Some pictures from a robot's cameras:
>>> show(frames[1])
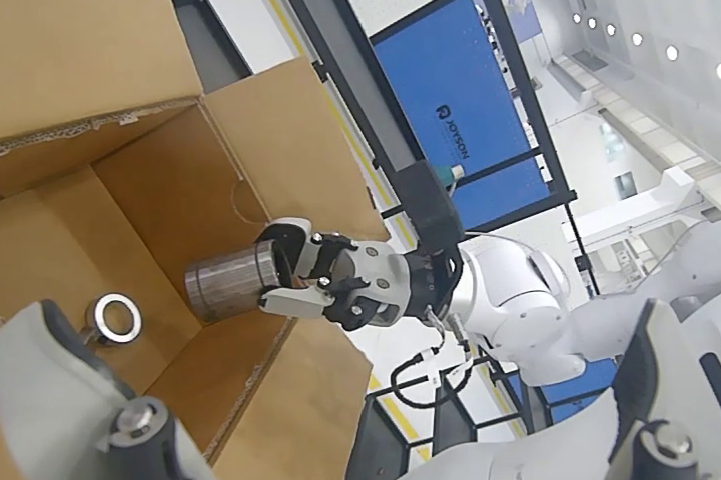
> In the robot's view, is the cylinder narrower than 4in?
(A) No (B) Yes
(B)
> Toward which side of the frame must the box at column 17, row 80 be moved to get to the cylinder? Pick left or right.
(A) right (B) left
(A)
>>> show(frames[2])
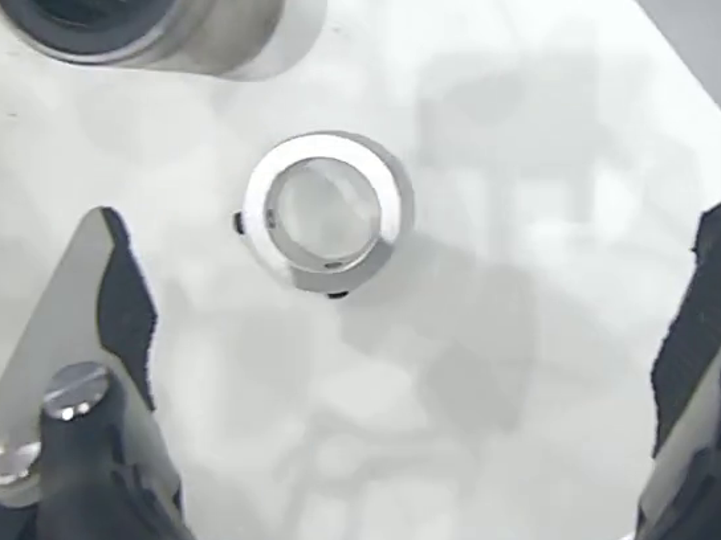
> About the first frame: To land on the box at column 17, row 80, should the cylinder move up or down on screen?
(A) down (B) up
(B)
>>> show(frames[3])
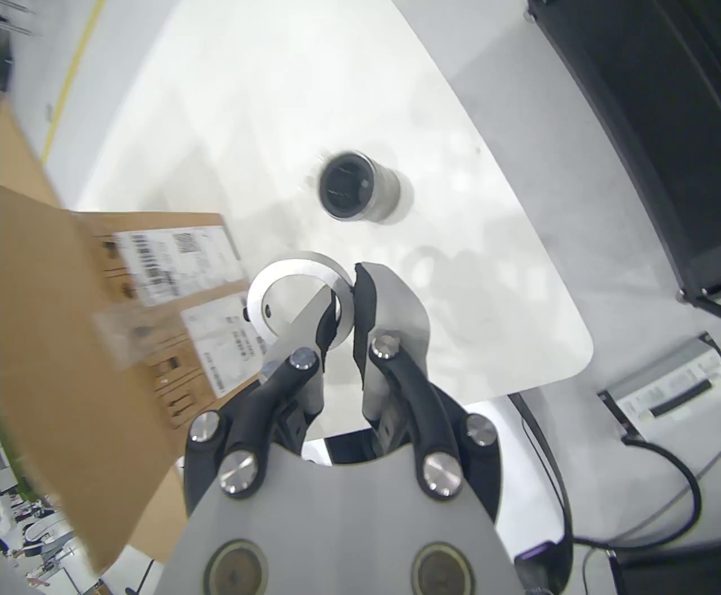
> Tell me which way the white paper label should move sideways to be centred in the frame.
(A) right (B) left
(A)
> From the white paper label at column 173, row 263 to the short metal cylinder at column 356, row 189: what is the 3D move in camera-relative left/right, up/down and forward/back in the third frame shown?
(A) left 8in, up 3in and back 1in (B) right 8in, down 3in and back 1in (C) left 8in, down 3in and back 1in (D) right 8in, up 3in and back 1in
(D)
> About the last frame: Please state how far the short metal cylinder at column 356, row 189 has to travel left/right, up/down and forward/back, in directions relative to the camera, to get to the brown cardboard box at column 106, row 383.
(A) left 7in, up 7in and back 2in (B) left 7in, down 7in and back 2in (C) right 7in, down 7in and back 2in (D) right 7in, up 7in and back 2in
(B)
